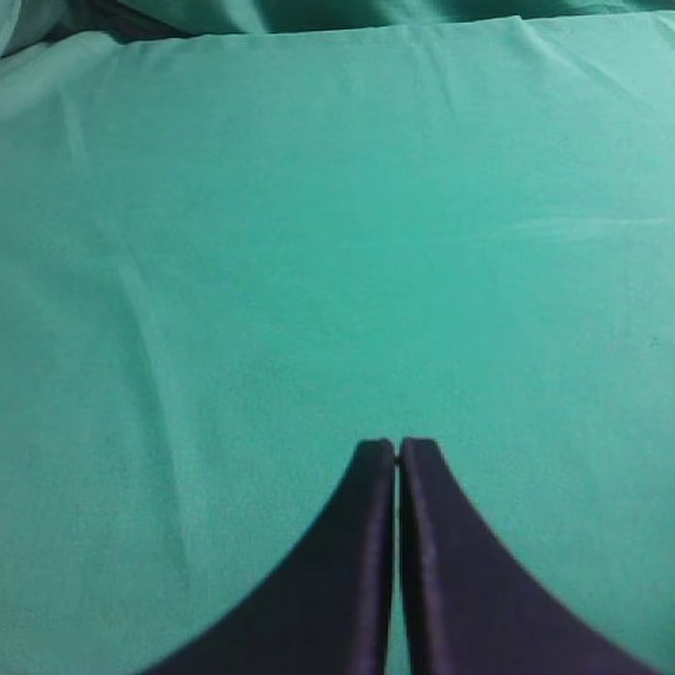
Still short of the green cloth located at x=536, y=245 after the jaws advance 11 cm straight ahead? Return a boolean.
true

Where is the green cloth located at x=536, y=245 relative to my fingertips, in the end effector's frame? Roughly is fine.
0.08 m to the right / 0.03 m down / 0.26 m forward

